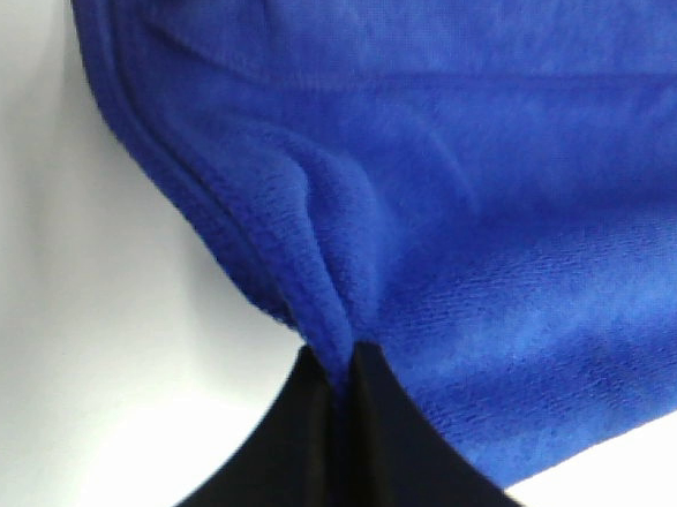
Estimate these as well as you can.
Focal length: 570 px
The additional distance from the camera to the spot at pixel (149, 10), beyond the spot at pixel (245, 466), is 0.085 meters.
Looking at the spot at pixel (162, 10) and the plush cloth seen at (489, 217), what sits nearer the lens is the spot at pixel (162, 10).
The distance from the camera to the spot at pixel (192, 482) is 0.187 meters.
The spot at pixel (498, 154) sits 0.220 meters from the camera.
